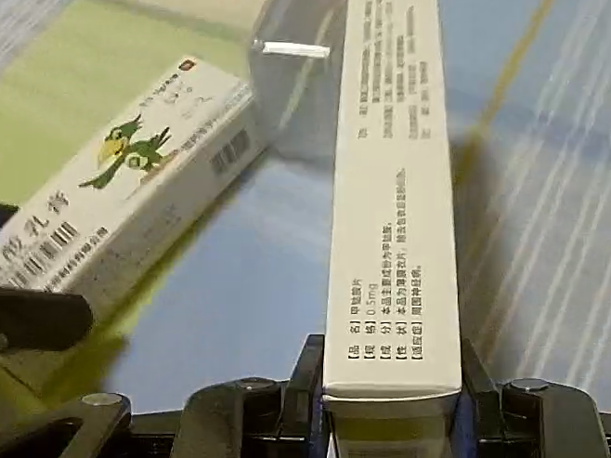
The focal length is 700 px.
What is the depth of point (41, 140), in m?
0.261
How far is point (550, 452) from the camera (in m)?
0.076
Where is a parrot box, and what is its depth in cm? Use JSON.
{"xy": [97, 227], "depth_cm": 19.7}
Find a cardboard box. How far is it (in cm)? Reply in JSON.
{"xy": [391, 369], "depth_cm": 10.5}
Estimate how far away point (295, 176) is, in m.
0.238
